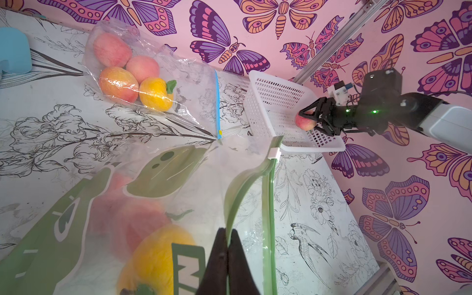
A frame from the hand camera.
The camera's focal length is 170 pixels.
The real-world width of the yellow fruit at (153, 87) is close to 2.2 inches.
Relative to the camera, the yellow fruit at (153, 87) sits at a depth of 13.7 inches.
